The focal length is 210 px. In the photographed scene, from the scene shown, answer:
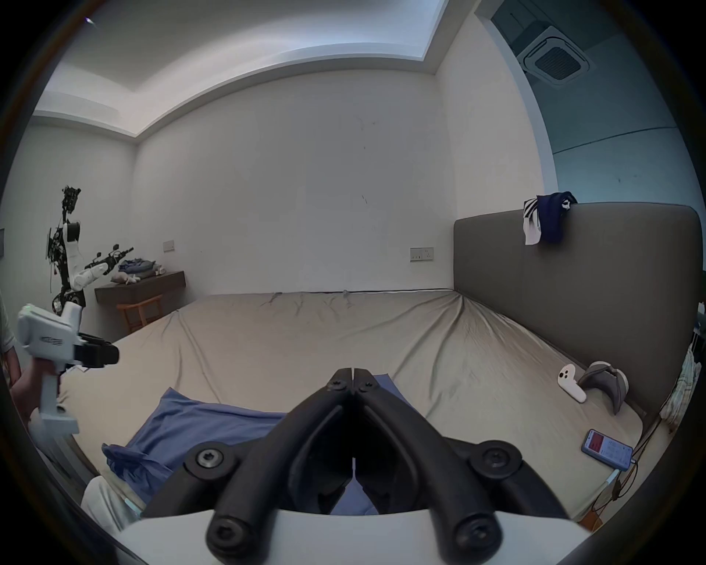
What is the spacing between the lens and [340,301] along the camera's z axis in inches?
49.52

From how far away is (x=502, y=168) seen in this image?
2.576ft

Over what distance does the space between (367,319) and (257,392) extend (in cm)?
61.0

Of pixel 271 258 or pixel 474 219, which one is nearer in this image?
pixel 474 219

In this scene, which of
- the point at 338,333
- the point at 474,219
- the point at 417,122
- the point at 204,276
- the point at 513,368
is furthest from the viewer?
the point at 204,276

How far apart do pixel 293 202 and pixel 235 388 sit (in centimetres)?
122.2

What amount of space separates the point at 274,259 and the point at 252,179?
631 millimetres

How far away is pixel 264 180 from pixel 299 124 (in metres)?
0.496

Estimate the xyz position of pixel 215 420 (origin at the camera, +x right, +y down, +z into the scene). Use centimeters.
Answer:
(-32.6, 32.6, 35.3)

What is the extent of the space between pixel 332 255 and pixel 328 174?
571 mm

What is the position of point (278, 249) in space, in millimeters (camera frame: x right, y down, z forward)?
(-531, -240, 1420)

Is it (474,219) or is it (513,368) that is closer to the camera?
(513,368)

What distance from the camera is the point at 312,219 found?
1379mm

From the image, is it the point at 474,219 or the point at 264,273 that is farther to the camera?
the point at 264,273

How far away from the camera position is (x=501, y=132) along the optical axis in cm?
70.6

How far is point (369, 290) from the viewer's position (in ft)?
4.899

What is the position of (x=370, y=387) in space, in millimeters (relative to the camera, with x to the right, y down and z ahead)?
(8, 47, 87)

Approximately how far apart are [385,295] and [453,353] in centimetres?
74.5

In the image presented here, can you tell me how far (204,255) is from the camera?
141.4 centimetres

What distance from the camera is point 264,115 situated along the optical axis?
46.41 inches

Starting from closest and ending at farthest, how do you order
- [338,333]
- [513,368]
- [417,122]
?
[513,368], [338,333], [417,122]

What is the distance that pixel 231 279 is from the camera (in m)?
1.463

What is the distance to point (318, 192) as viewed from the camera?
1337mm
